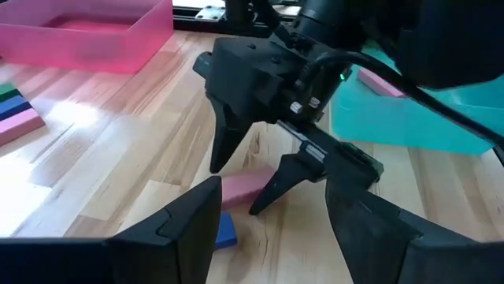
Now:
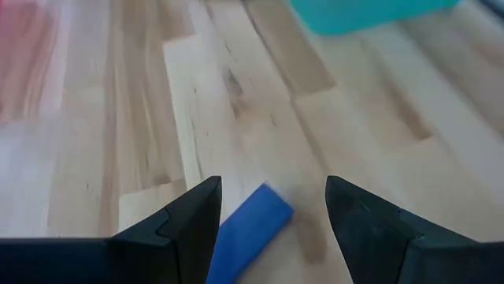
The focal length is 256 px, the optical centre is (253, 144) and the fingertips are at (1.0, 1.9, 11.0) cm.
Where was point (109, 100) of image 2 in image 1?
[178, 123]
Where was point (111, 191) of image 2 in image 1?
[147, 174]
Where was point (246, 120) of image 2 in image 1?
[248, 170]
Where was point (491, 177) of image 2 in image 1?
out of view
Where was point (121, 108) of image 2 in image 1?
[182, 130]
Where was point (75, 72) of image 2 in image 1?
[171, 100]
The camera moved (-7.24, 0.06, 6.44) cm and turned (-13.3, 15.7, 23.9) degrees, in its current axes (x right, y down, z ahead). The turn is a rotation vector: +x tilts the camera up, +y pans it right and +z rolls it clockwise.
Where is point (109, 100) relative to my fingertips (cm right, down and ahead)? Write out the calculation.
Same point in image 1: (178, 123)
Lens distortion: small
With the camera's turn undone = (178, 123) rotated by (13.3, -15.7, -23.9) degrees = (74, 110)
Parallax in x = 74 - 109 = -35 px
Pixels from centre = 74 - 253 = -179 px
Depth = (focal length * move right - pixels from centre * move ahead) / parallax = (256 * (-7.24) - (-179) * 6.44) / (-35) = (-1853.44 - (-1152.76)) / (-35) = -700.68 / (-35) = 20.0 cm
Right of the camera: about -11.4 cm
Down from the camera: about -3.5 cm
From the fingertips = (right, down, depth) - fingertips = (-11.4, -3.5, 20.0) - (1.0, 1.9, 11.0) = (-12.4, -5.4, 9.0) cm
Between the fingers? no
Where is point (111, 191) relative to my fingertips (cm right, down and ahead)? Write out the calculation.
Same point in image 1: (147, 174)
Lens distortion: small
With the camera's turn undone = (147, 174) rotated by (13.3, -15.7, -23.9) degrees = (70, 178)
Parallax in x = 70 - 111 = -41 px
Pixels from centre = 70 - 253 = -183 px
Depth = (focal length * move right - pixels from centre * move ahead) / parallax = (256 * (-7.24) - (-183) * 6.44) / (-41) = (-1853.44 - (-1178.52)) / (-41) = -674.92 / (-41) = 16.5 cm
Right of the camera = (x - centre x) * depth / focal length = (111 - 253) * 16.5 / 256 = -9.2 cm
Down from the camera = (y - centre y) * depth / focal length = (191 - 144) * 16.5 / 256 = 3.0 cm
From the fingertips = (right, down, depth) - fingertips = (-9.2, 3.0, 16.5) - (1.0, 1.9, 11.0) = (-10.2, 1.1, 5.5) cm
Between the fingers? no
